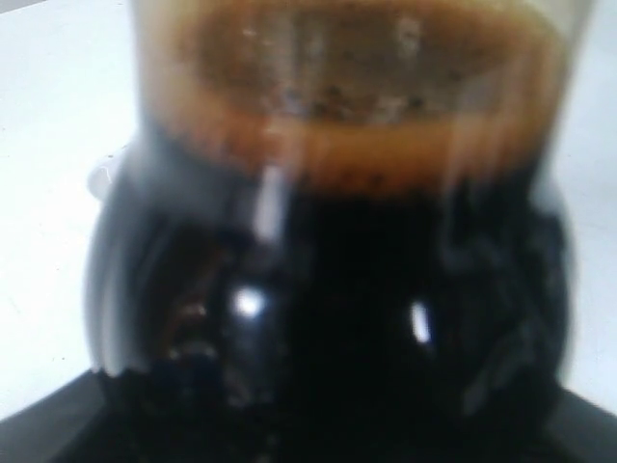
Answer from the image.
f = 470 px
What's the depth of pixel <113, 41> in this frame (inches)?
18.7

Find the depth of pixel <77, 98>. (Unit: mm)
399

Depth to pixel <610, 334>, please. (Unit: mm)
232

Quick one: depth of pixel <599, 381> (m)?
0.213

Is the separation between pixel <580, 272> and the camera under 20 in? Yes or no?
Yes

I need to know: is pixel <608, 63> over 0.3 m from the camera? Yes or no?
Yes

